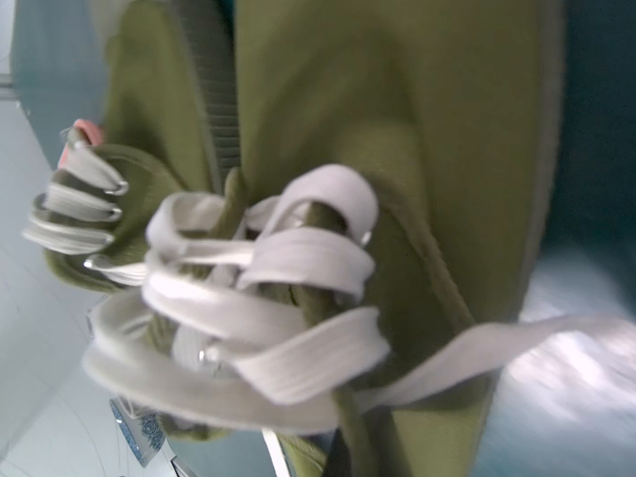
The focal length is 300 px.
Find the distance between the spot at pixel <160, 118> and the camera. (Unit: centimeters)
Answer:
15.4
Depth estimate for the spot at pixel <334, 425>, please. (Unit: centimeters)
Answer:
7.7
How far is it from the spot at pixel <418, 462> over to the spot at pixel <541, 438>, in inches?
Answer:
2.1
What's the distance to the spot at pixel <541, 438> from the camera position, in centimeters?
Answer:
11.4
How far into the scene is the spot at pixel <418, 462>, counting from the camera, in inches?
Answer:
4.5
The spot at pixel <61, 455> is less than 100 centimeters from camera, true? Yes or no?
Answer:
Yes
